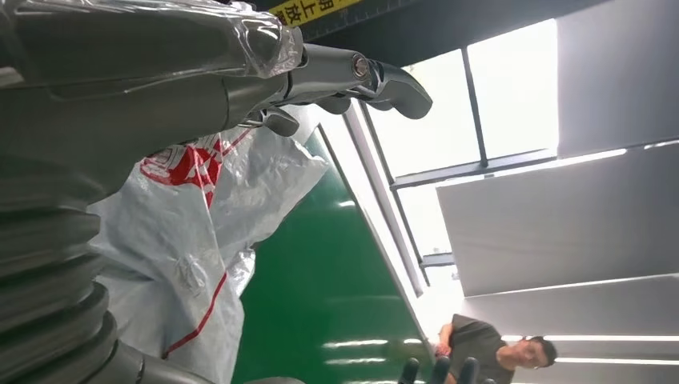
Is it the case that the spot at pixel (632, 168) is closer to the camera than the spot at pixel (299, 18)?
No.
In this picture, how far from the camera is the spot at pixel (396, 34)?
0.306 metres.
Please estimate how far the spot at pixel (455, 16) lies from the spot at pixel (359, 24).
0.082 metres.
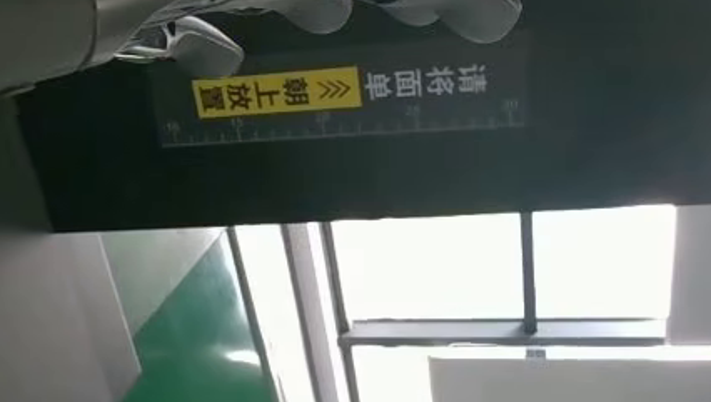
Is it the case that the spot at pixel (691, 386) is closer to the camera than the spot at pixel (548, 72)?
No.
In this picture, how far from the camera is the spot at pixel (378, 45)?
0.360 metres.
Please estimate how far the spot at pixel (691, 386) lies from the spot at pixel (299, 144).
2.226 metres.
